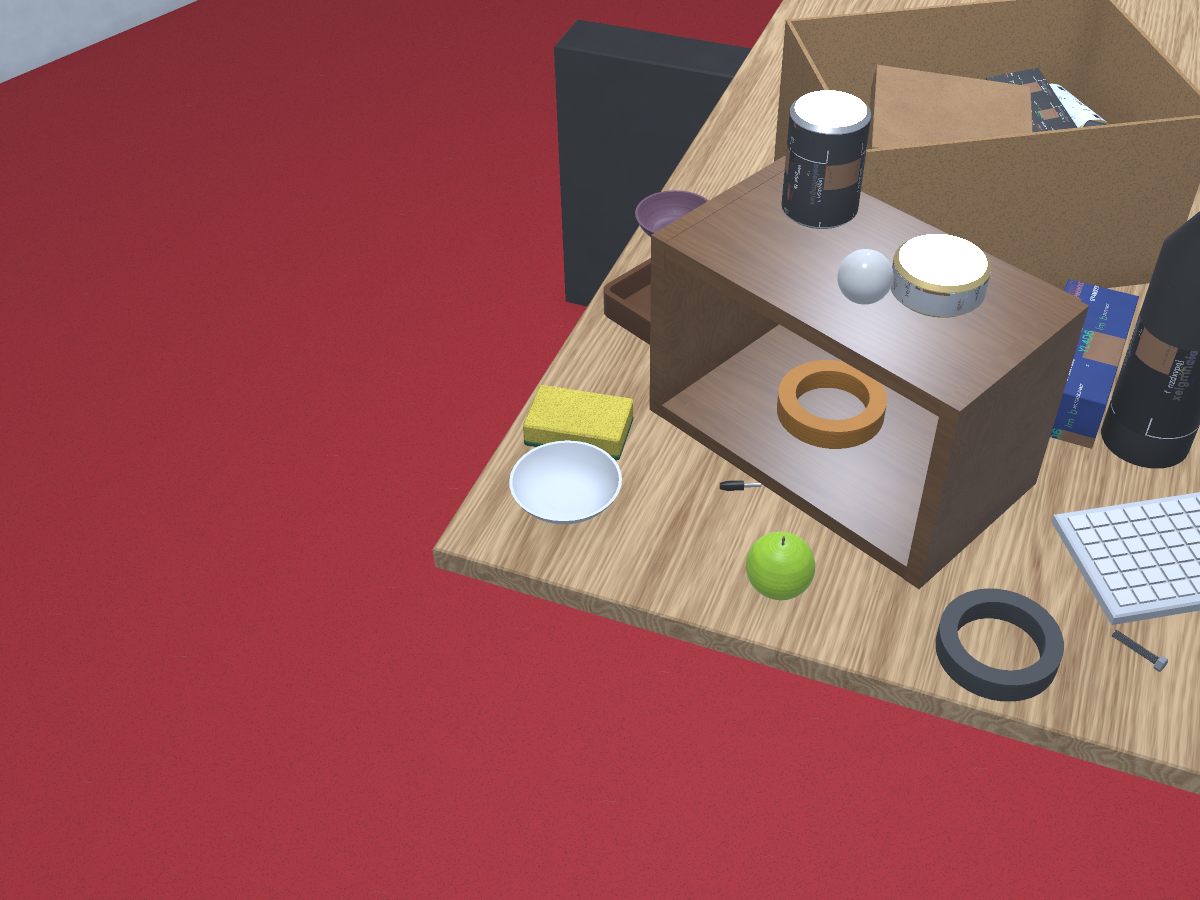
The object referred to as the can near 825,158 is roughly 0.13 m long.
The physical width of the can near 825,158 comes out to 0.07 m.
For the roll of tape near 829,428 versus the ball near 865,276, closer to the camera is the ball.
